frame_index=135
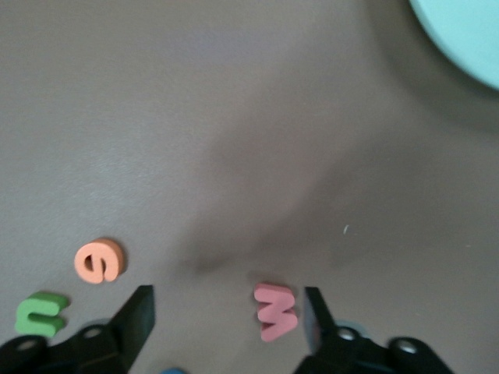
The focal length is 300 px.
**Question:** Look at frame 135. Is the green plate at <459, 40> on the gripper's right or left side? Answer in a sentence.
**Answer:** That's right.

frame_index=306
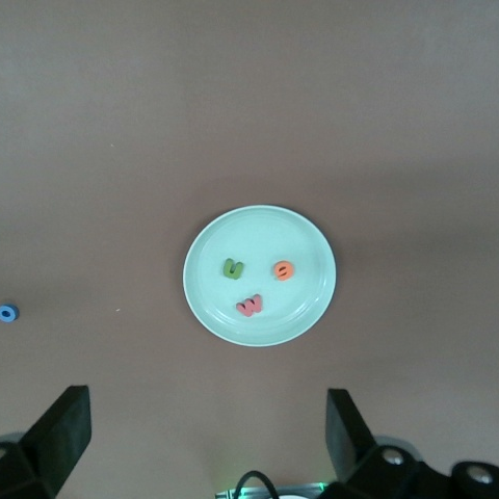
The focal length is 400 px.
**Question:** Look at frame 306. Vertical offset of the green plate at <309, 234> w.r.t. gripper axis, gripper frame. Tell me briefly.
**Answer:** Approximately 4.0 cm up.

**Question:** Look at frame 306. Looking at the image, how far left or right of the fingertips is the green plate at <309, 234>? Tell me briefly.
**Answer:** Approximately 10.5 cm to the right.

